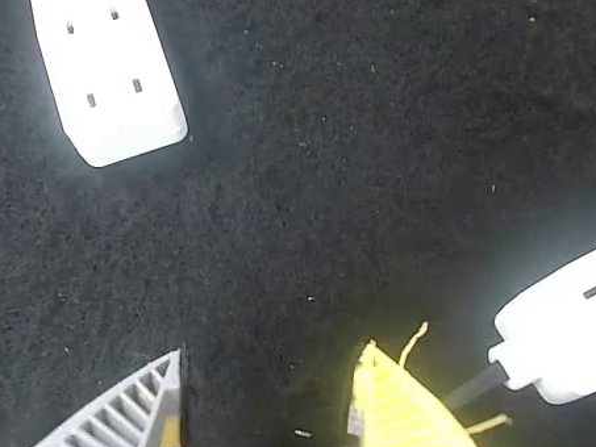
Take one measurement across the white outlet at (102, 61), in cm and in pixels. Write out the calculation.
Physical span ≈ 2.9 cm
Opposite edges: (49, 79), (161, 43)
Span in the image = √((161 - 49)² + (79 - 43)²) = 118 px
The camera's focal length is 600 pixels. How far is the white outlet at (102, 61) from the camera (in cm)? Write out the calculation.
Depth = focal length × physical span / span in the image = 600 × 2.9 / 118 = 14.7 cm
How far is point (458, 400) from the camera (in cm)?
15.2
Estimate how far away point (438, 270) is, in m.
0.17
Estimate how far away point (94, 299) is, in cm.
15.9
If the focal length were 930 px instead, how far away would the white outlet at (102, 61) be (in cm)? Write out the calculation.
Depth = focal length × physical span / span in the image = 930 × 2.9 / 118 = 22.9 cm
